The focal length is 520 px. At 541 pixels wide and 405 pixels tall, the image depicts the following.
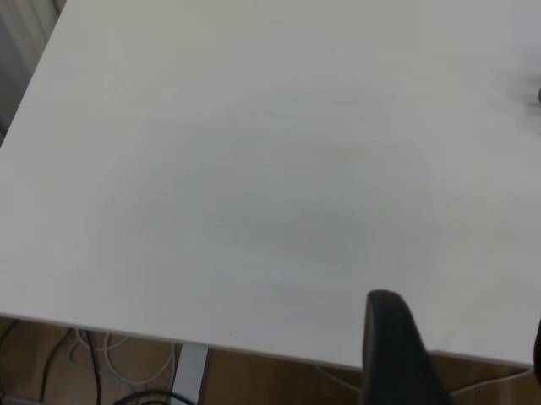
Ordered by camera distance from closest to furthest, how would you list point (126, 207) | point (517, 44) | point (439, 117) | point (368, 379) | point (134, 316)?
point (368, 379) → point (134, 316) → point (126, 207) → point (439, 117) → point (517, 44)

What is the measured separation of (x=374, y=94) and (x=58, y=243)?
0.364 m

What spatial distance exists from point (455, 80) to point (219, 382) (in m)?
0.968

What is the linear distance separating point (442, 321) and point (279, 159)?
0.223 meters

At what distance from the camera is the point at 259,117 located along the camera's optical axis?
0.563 m

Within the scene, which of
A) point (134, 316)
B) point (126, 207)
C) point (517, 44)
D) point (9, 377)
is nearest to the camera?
point (134, 316)

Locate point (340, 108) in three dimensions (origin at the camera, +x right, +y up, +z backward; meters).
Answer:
(0.070, 0.111, -0.570)

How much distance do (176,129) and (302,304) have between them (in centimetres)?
23.2

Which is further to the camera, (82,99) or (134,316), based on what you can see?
(82,99)

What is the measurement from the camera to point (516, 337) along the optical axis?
45.8cm

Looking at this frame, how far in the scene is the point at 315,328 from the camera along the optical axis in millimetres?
460

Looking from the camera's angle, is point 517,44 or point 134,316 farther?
point 517,44

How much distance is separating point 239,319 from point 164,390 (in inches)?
37.78

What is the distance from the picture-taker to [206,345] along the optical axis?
45.7 cm

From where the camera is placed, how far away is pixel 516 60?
0.604 m

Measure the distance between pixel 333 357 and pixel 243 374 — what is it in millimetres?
903

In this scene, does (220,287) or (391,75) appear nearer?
(220,287)

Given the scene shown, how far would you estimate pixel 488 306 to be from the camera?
1.548 feet

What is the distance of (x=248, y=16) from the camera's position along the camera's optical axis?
0.629m

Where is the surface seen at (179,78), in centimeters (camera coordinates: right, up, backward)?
(-10.9, 14.8, -58.6)

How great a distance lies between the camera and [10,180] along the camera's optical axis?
523 millimetres

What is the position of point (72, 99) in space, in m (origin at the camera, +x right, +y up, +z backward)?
(-0.222, 0.120, -0.570)

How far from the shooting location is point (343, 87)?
0.583 metres
